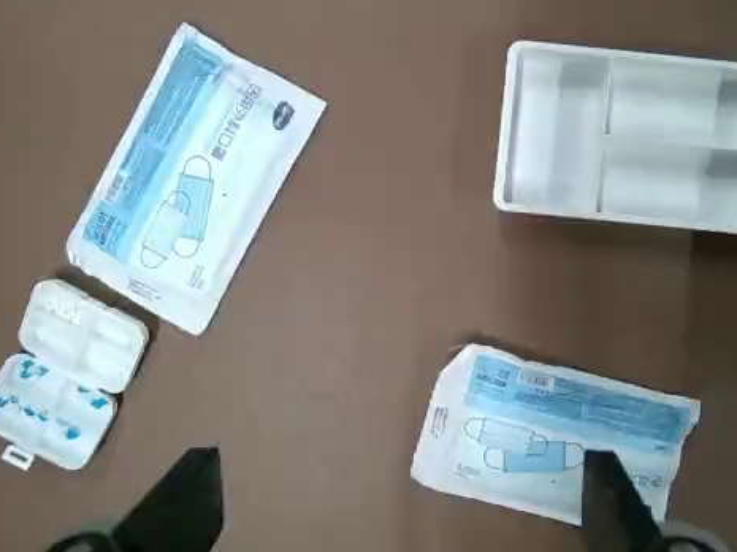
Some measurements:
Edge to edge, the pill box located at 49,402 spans 10.9 cm.
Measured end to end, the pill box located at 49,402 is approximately 17.4 cm.
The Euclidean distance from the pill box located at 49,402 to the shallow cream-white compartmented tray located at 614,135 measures 57.7 cm.
